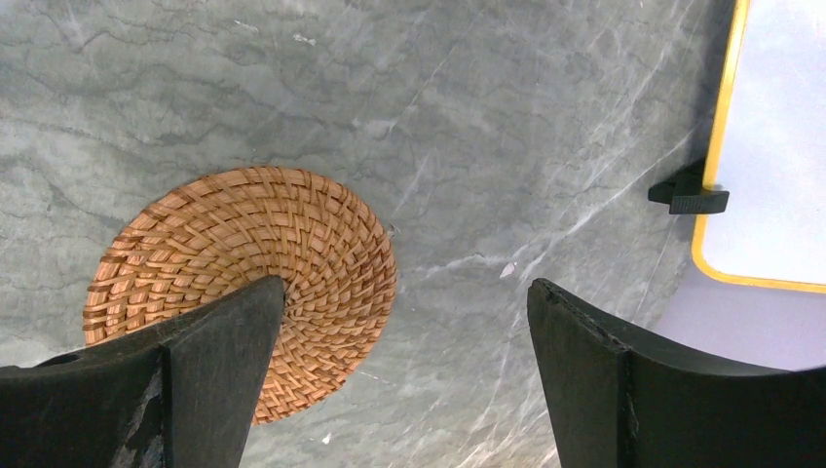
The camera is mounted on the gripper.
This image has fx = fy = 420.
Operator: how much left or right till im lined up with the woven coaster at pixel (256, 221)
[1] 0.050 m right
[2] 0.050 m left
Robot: 2
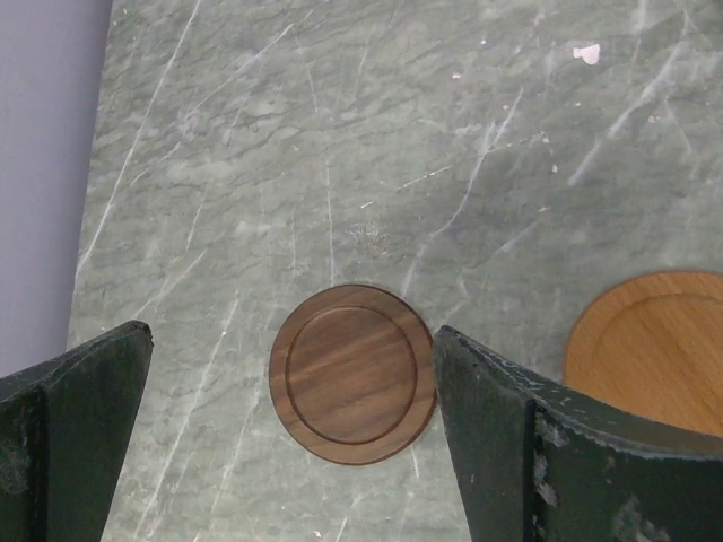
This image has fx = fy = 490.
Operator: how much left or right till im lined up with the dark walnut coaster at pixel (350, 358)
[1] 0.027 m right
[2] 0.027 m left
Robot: 1
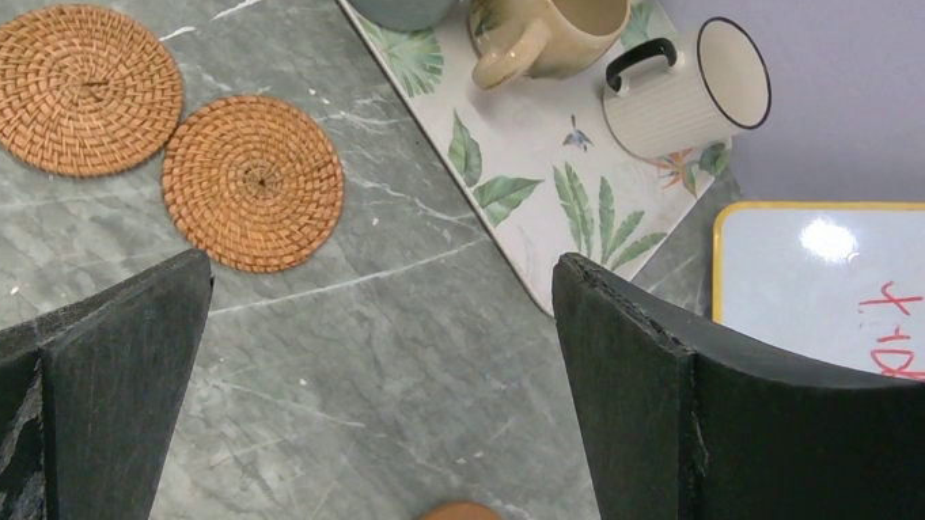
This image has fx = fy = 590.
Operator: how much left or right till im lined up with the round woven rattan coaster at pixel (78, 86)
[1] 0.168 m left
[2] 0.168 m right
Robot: 1
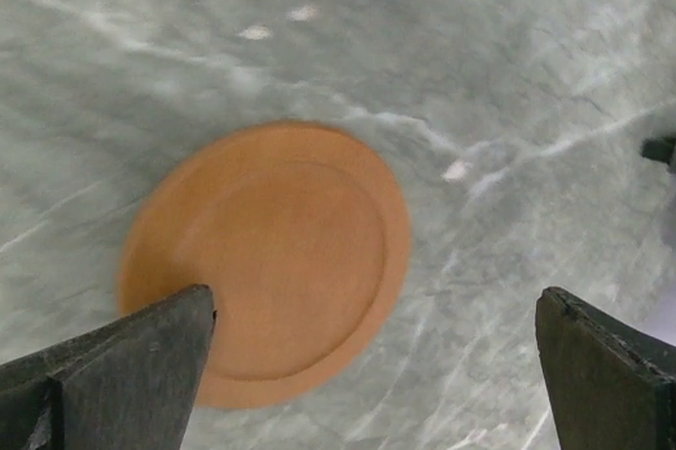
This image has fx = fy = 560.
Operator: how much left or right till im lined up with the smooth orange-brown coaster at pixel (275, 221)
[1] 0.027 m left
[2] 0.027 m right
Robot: 1
